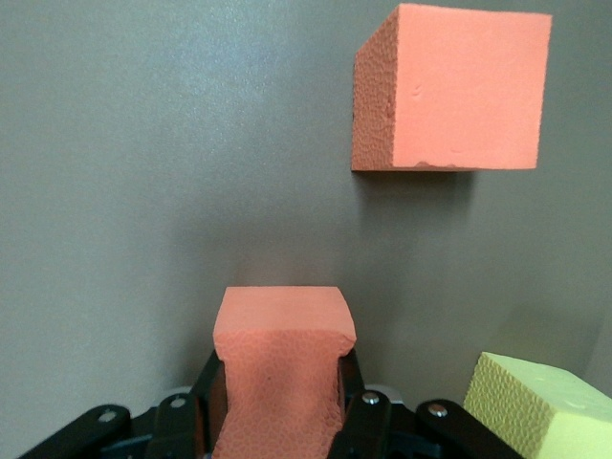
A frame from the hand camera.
From the lens, point (515, 241) is about eight inches away.
The segment joining point (19, 107) and point (219, 61) has a length of four inches.
The Euclidean distance from point (223, 122) to point (14, 82) measures four inches.
The camera is separated from point (219, 61) by seven inches.
The distance between the lens and point (566, 172) is eight inches.
The camera is separated from point (14, 82) by seven inches.
